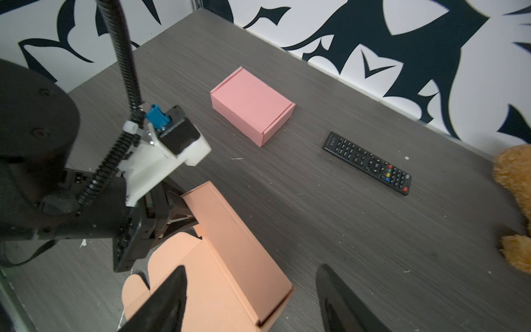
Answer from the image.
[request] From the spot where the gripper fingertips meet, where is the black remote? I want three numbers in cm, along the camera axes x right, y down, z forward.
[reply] (17.6, -8.9, 28.0)
